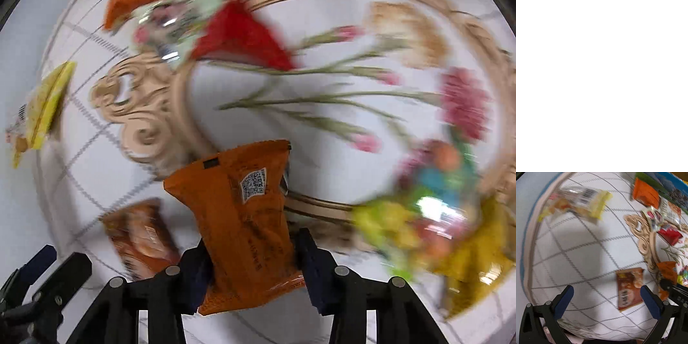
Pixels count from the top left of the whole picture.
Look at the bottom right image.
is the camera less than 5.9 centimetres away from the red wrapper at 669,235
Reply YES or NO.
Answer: NO
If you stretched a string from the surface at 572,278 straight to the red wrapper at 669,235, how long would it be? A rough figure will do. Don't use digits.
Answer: Twenty-two centimetres
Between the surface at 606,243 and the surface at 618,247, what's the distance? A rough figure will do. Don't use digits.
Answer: Two centimetres
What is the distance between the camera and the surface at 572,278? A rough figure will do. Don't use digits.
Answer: Thirteen centimetres
